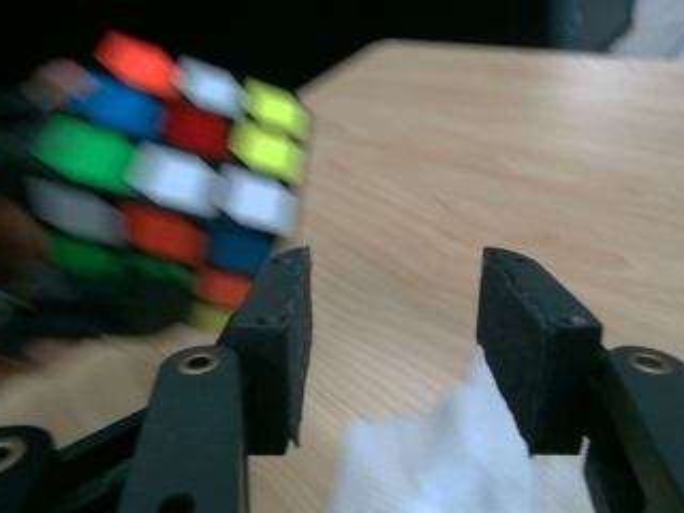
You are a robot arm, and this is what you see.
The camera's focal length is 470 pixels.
[INFO] the point at 105,328 camera range: 12.6 cm
[INFO] 3D dist the point at 105,328 to the point at 259,26: 109.6 cm
[INFO] camera distance the point at 259,26 minus the point at 616,73: 66.6 cm
[INFO] Distance (the point at 616,73, the point at 430,368): 33.7 cm
[INFO] the point at 627,336 → the point at 526,197 length: 12.5 cm
[INFO] lens-to-point at 627,336 distance: 22.3 cm
